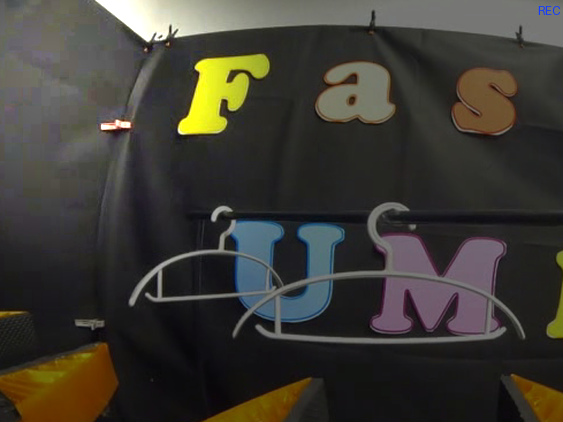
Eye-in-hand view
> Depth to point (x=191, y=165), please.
Roughly 107.1 centimeters.
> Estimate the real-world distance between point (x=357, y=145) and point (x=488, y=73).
Roughly 47.7 centimeters.
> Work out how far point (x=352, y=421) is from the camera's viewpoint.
Roughly 85.2 centimeters.
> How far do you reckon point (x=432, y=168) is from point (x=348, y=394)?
Roughly 73.4 centimeters.
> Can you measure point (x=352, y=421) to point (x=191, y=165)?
Roughly 93.2 centimeters.
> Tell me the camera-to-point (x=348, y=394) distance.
Roughly 86.7 centimeters.
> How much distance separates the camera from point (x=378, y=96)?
Roughly 98.2 centimeters.
